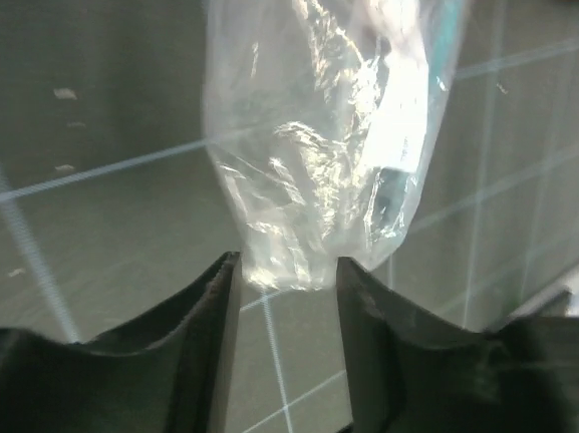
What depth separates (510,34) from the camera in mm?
287

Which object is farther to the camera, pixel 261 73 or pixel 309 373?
pixel 309 373

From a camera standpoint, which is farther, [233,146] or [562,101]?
[562,101]

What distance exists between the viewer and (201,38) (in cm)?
18.0

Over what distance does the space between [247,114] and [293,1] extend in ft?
0.196

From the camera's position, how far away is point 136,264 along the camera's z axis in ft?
0.661

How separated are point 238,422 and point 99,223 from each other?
0.598ft

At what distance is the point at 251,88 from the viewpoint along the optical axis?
0.644 ft

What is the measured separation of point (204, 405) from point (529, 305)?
506 mm

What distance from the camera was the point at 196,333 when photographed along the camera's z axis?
0.078 m

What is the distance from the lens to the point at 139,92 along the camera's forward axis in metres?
0.175

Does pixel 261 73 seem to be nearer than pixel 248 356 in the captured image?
Yes

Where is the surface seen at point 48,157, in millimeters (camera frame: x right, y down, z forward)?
(-101, -25, 165)

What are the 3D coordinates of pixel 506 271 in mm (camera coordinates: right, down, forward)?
(233, 59, 416)

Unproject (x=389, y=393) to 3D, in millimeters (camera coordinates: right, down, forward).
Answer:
(17, 29, 65)

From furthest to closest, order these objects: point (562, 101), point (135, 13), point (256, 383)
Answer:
point (562, 101) → point (256, 383) → point (135, 13)

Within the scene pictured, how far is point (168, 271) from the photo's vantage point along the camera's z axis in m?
0.212

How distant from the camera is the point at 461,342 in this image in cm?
4.1

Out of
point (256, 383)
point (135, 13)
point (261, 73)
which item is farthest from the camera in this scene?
point (256, 383)

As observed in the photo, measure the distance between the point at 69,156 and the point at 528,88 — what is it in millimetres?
342

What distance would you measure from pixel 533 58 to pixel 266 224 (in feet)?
0.871

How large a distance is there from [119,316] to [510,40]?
0.325 m

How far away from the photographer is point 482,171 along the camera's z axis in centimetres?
32.9
